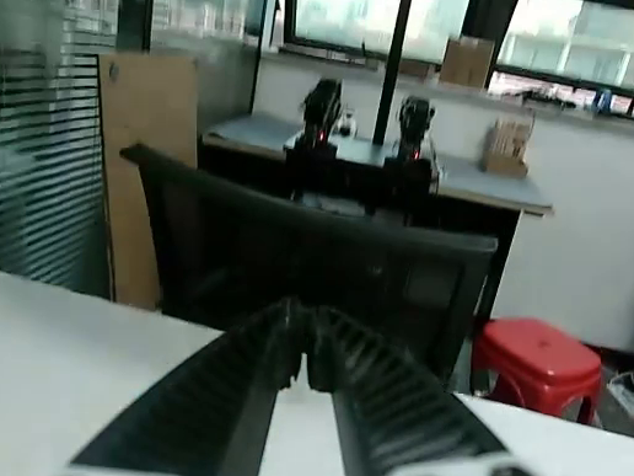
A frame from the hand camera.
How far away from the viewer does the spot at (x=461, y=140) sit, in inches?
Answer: About 85.3 inches
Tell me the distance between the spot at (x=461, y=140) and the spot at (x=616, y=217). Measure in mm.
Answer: About 673 millimeters
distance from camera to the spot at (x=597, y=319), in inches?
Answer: About 89.8 inches
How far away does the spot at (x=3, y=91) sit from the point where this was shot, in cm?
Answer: About 99.4 centimeters
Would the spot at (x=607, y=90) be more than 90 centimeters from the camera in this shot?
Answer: Yes
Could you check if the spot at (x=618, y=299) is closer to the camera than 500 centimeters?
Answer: Yes
